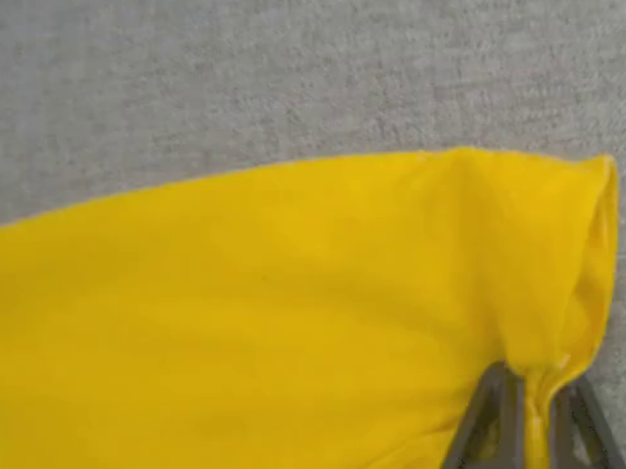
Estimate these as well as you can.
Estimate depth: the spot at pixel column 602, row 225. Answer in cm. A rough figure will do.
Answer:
9 centimetres.
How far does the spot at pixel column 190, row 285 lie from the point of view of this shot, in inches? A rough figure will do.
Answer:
5 inches.
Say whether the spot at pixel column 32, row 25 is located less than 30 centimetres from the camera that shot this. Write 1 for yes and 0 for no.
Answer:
1
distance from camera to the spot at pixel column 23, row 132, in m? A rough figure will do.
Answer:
0.14 metres.
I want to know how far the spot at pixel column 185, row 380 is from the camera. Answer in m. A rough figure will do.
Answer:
0.11 metres.
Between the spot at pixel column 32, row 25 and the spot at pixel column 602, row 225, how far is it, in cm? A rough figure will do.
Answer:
11 centimetres.
